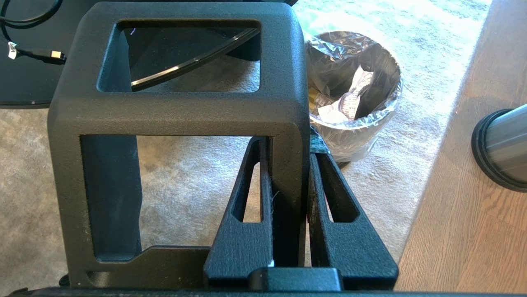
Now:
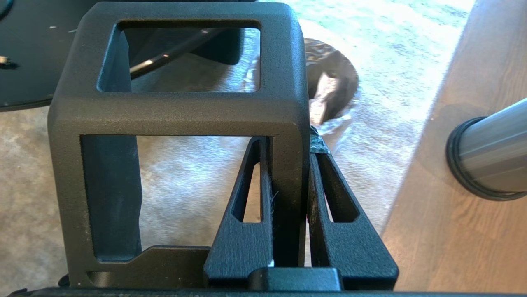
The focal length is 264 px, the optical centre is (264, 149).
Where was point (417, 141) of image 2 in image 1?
[443, 134]
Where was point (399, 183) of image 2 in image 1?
[426, 176]
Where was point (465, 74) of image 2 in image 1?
[487, 66]
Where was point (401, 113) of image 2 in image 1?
[425, 106]
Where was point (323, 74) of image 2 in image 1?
[359, 67]
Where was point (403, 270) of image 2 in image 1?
[434, 263]
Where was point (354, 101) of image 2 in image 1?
[397, 93]
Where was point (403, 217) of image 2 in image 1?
[432, 210]
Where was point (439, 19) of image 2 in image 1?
[460, 12]
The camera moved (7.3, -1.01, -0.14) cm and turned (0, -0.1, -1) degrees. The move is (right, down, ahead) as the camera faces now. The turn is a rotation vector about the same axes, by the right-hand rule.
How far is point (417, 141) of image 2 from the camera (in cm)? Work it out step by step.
Same point in image 1: (443, 134)
Lens distortion: small
Without the rotation = (443, 134) rotated by (0, 0.1, 1) degrees = (444, 137)
Shift in x = 444 - 417 = 27 px
Pixels from centre = 444 - 264 = 180 px
Depth = (focal length * move right - pixels from centre * move ahead) / shift = (264 * 7.3 - 180 * (-0.14)) / 27 = (1927.2 - (-25.2)) / 27 = 1952.4 / 27 = 72.3 cm
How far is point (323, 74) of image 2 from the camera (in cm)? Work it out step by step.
Same point in image 1: (359, 67)
Lens distortion: small
Without the rotation = (359, 67) rotated by (0, 0.1, 1) degrees = (361, 69)
Shift in x = 361 - 323 = 38 px
Pixels from centre = 361 - 264 = 97 px
Depth = (focal length * move right - pixels from centre * move ahead) / shift = (264 * 7.3 - 97 * (-0.14)) / 38 = (1927.2 - (-13.58)) / 38 = 1940.78 / 38 = 51.1 cm
